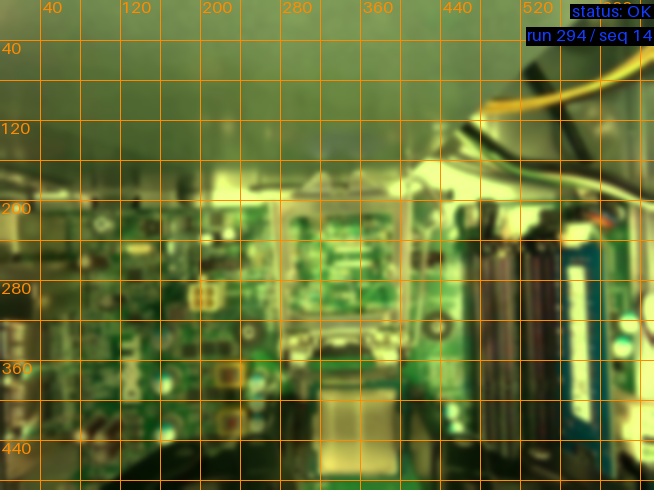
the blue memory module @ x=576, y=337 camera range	14.3 cm
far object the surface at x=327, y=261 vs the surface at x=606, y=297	The surface at x=327, y=261
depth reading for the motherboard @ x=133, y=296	15.9 cm
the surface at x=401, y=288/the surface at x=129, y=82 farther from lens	The surface at x=401, y=288
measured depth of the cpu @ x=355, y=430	15.2 cm
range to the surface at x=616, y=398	14.8 cm
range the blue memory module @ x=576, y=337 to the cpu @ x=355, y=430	8.7 cm
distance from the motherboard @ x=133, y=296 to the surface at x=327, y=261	7.8 cm
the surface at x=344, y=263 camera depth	16.2 cm
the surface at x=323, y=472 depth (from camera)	15.5 cm
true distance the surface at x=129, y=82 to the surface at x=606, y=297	14.6 cm
